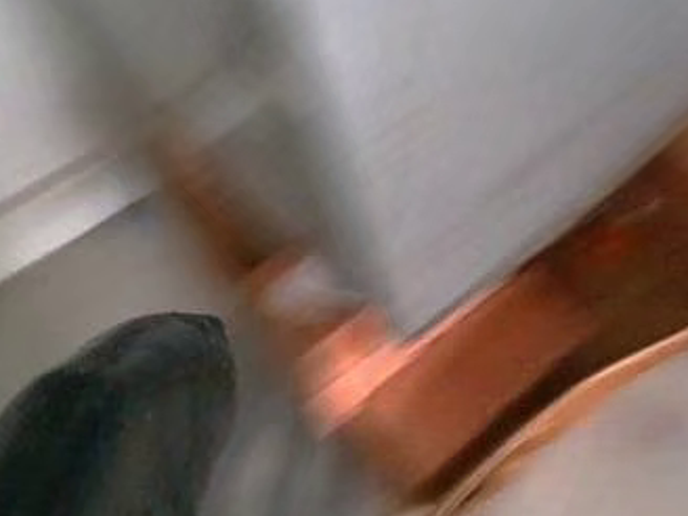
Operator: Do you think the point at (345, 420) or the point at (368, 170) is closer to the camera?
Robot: The point at (368, 170).
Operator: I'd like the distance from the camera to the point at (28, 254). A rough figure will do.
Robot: 95 centimetres.
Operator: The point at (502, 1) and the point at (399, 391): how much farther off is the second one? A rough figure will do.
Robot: 30 centimetres.
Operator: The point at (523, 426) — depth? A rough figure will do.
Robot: 66 centimetres.
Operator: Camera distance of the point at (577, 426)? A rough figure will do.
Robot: 73 centimetres.
